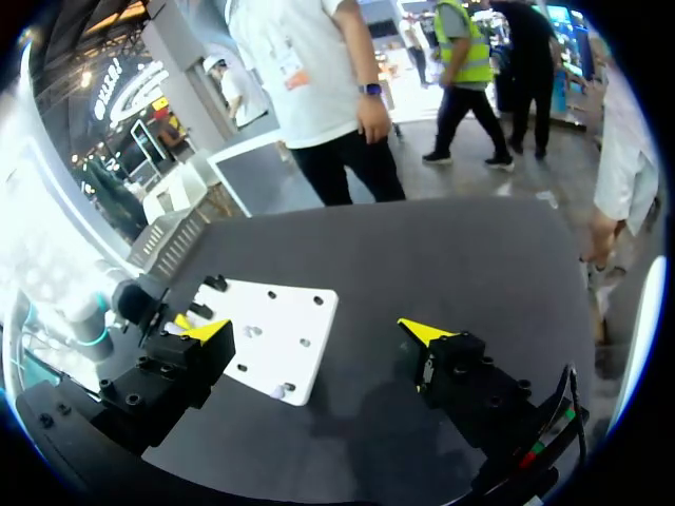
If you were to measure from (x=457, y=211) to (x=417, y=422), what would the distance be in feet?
0.995

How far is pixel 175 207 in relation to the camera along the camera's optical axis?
1462 millimetres

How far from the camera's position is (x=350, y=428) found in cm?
17.8

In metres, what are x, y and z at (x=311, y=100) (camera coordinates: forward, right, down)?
(0.538, -0.039, -0.417)

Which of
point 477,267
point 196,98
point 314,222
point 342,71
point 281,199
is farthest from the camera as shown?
point 196,98

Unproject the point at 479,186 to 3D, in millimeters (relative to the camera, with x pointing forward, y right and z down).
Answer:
(1241, 1069, -423)

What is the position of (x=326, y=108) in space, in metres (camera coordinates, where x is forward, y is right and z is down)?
(0.554, 0.003, -0.400)

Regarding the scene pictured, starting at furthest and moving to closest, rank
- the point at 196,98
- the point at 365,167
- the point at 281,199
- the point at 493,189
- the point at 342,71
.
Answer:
1. the point at 196,98
2. the point at 281,199
3. the point at 493,189
4. the point at 365,167
5. the point at 342,71

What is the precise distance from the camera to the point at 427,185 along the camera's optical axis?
143.4cm

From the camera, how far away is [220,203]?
2277mm

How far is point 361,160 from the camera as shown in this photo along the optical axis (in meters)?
0.695

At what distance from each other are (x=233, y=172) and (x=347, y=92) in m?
1.486

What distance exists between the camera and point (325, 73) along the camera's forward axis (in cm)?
47.4

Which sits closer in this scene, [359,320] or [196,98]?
[359,320]

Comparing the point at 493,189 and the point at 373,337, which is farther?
the point at 493,189

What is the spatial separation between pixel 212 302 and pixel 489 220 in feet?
1.632

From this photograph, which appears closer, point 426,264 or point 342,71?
point 426,264

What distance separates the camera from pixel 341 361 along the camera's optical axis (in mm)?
238

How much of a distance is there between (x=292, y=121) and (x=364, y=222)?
1.472 feet

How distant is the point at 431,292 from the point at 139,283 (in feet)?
2.823

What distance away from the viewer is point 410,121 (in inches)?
90.59

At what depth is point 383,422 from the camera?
0.172m

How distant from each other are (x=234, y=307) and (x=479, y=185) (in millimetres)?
1612
